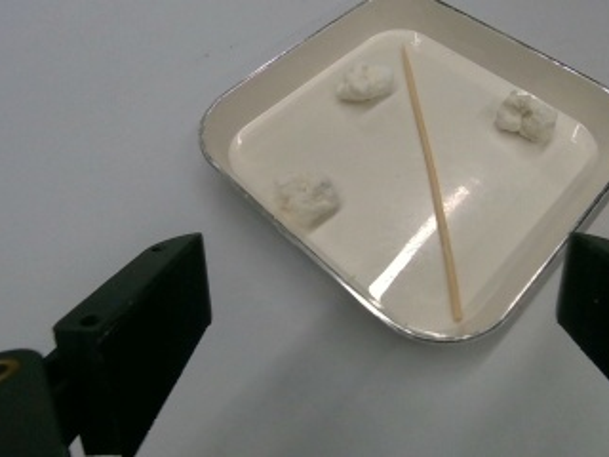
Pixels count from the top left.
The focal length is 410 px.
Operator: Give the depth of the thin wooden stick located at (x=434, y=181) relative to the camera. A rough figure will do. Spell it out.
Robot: one hundred seventy-six millimetres
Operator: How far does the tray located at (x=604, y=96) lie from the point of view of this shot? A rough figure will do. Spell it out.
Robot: one hundred seventy-four millimetres
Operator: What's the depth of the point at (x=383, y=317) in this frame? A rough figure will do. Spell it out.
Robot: one hundred thirty-five millimetres
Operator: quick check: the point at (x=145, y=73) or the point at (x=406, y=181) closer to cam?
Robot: the point at (x=406, y=181)
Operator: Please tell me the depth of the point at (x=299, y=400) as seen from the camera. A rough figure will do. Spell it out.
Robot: one hundred forty-two millimetres
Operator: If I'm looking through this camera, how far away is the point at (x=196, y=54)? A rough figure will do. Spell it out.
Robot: two hundred thirty-six millimetres
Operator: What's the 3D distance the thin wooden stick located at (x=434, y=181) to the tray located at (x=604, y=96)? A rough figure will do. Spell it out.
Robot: eighty-eight millimetres
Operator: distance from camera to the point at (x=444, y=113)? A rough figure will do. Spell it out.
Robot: one hundred ninety-six millimetres
